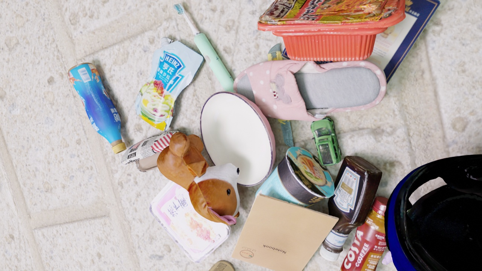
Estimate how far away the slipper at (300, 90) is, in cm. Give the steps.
Edge pixels: (233, 90), (385, 92)
True span across the view ≈ 25.8 cm
Apparent span = √((385 − 233)² + (92 − 90)²) = 152 px
Focal length ≈ 350 px
Distance from the camera = focal length × true span ÷ apparent span = 350 × 25.8 ÷ 152 = 59.4 cm
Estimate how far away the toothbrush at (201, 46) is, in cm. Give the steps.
Edge pixels: (177, 3), (232, 91)
True span across the view ≈ 20.9 cm
Apparent span = √((232 − 177)² + (91 − 3)²) = 104 px
Distance from the camera = focal length × true span ÷ apparent span = 350 × 20.9 ÷ 104 = 70.3 cm
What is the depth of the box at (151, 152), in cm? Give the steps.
Edge pixels: (122, 155), (178, 131)
True span across the view ≈ 13.3 cm
Apparent span = √((178 − 122)² + (155 − 131)²) = 61 px
Distance from the camera = focal length × true span ÷ apparent span = 350 × 13.3 ÷ 61 = 76.3 cm
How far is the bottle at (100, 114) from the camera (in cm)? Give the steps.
Edge pixels: (78, 64), (121, 152)
True span across the view ≈ 22.8 cm
Apparent span = √((121 − 78)² + (152 − 64)²) = 98 px
Distance from the camera = focal length × true span ÷ apparent span = 350 × 22.8 ÷ 98 = 81.4 cm
